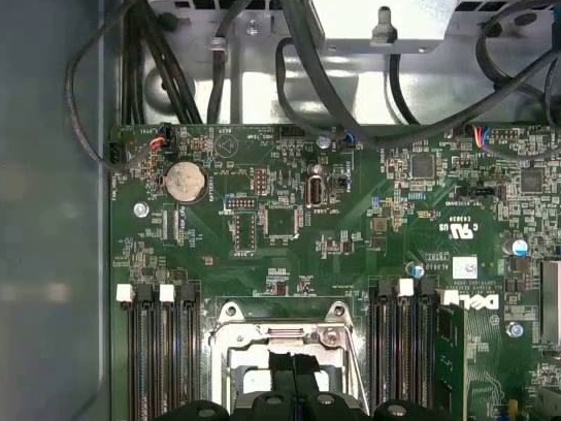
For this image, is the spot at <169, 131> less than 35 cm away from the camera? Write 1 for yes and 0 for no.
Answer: 1
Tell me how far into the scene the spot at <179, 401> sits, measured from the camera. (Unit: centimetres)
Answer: 21.0 cm
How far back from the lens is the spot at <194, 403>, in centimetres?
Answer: 10.8 cm
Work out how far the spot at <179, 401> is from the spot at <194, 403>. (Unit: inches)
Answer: 4.6 in
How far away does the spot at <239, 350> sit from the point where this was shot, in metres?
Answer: 0.207 m
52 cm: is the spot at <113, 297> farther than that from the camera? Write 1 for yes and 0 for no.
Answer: 0
